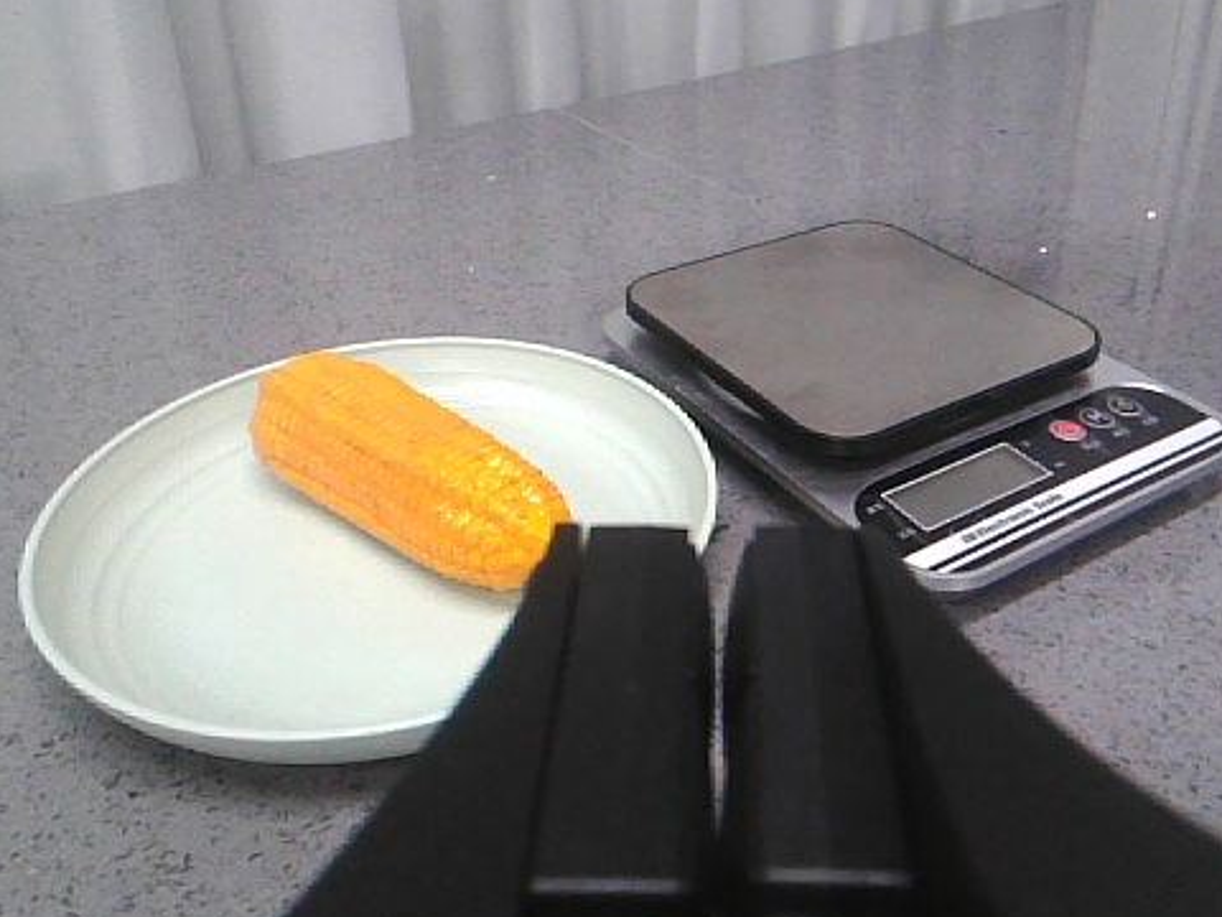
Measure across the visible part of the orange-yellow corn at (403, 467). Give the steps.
Real size: about 4.3 cm
Edges: (366, 529), (442, 405)
Size in pixels = sqrt((442 - 366)^2 + (529 - 405)^2) = 145 px
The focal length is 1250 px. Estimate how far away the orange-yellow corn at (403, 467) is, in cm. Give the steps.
Depth = focal length * real size / size in pixels = 1250 * 4.3 / 145 = 37.1 cm
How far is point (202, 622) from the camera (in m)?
0.360
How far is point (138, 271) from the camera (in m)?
0.590
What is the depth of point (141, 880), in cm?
28.9
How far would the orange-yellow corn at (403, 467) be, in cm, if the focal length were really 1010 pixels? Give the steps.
Depth = focal length * real size / size in pixels = 1010 * 4.3 / 145 = 30.0 cm
